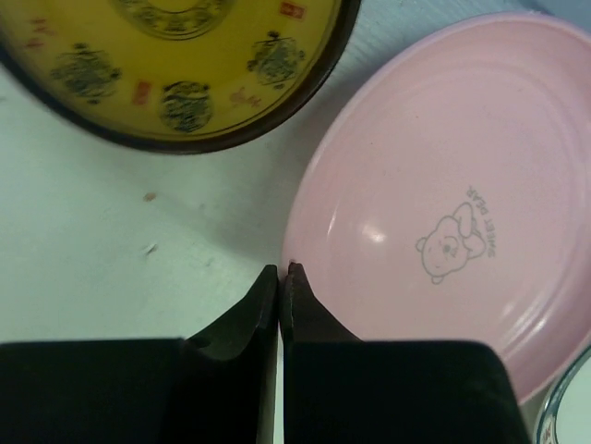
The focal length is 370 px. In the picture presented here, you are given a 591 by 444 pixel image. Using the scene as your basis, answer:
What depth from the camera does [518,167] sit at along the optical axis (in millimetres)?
183

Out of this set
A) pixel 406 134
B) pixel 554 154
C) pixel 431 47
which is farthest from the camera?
pixel 554 154

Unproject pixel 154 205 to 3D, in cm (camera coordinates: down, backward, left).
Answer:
(-0.9, -17.3, 6.8)

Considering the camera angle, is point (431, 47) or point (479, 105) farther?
point (479, 105)

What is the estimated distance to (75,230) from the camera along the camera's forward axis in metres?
0.172

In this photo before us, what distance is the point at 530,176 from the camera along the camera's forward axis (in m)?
0.186

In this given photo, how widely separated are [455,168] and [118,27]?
161mm

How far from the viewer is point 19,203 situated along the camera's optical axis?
165 mm

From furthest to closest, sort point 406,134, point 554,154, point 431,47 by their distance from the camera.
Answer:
point 554,154, point 406,134, point 431,47

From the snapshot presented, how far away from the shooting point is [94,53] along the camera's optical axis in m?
0.146

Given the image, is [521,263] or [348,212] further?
[521,263]

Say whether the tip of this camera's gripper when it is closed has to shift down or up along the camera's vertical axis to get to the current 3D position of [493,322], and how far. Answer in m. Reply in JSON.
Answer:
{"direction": "down", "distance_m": 0.036}

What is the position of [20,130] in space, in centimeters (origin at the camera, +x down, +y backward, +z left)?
(-4.0, -15.6, 11.9)

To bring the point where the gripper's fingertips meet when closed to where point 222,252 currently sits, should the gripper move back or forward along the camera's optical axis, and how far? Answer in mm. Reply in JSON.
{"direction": "forward", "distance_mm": 35}

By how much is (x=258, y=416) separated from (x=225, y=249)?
0.125m

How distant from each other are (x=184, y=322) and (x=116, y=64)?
0.127 metres

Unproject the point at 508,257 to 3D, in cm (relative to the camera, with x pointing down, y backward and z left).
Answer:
(1.8, -19.9, -11.6)

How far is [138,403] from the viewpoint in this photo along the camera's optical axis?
3.0 cm

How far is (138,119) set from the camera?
0.152m

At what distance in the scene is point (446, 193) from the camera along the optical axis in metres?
0.180

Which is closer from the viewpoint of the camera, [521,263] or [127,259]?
[127,259]

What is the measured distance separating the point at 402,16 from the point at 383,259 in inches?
4.39

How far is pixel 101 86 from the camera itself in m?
0.149

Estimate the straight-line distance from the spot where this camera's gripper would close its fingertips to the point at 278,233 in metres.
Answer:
0.039

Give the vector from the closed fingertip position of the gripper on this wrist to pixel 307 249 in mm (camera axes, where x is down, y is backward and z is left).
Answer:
(-9, -9, -9)

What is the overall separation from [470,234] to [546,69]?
0.082m

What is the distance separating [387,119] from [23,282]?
7.40 inches
